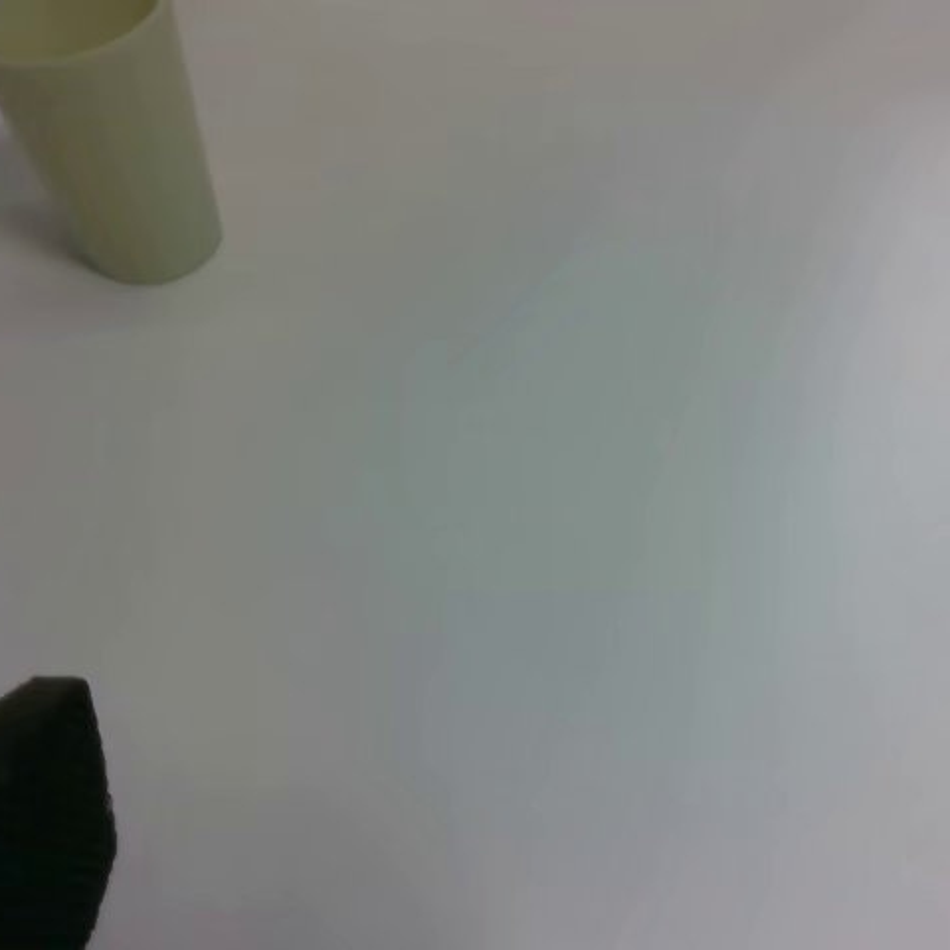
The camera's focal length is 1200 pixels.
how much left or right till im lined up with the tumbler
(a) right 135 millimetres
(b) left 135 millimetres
b

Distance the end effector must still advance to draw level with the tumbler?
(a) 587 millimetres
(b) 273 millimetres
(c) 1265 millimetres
b

